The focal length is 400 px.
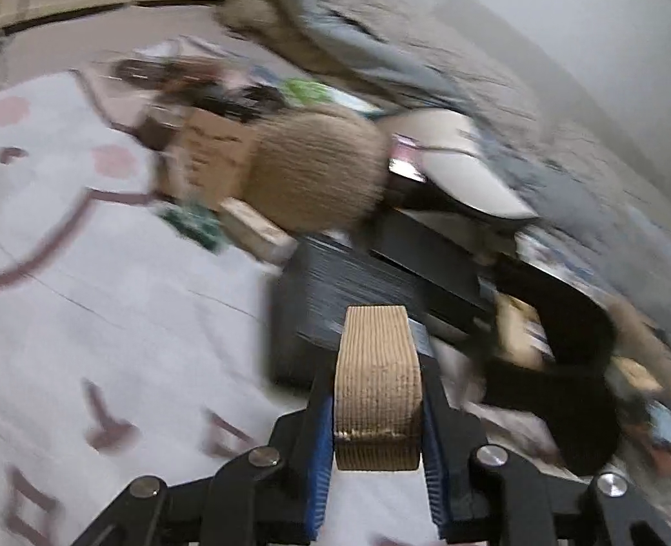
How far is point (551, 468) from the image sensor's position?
26.6 cm

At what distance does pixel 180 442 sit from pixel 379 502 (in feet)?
0.35

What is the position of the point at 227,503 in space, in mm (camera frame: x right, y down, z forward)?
(-21, 42, 63)

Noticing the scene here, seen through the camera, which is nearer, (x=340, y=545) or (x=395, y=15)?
(x=340, y=545)

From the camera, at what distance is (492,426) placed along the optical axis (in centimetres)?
27.0

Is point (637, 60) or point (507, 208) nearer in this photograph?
point (507, 208)

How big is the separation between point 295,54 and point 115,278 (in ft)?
2.46

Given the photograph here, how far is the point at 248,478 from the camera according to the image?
0.07 m

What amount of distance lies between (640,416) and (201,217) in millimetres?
498

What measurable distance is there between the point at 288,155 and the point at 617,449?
0.43 metres

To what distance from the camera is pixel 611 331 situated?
292mm

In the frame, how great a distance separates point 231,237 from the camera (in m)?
0.30

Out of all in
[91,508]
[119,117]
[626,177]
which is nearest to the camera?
[91,508]

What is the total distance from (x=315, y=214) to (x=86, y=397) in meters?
0.23

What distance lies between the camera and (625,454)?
325 mm

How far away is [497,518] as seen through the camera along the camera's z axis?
0.195 feet

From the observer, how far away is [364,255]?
28.6 cm

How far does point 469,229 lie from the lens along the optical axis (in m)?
0.41

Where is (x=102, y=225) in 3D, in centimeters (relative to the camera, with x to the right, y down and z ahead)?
(-15.2, -3.1, 22.4)

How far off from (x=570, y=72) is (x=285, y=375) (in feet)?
4.68

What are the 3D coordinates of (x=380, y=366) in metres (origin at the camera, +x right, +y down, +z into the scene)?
(0.013, 0.027, 0.113)

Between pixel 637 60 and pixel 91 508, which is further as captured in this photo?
pixel 637 60

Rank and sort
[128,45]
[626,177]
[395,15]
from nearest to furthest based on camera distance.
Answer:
[128,45] → [395,15] → [626,177]
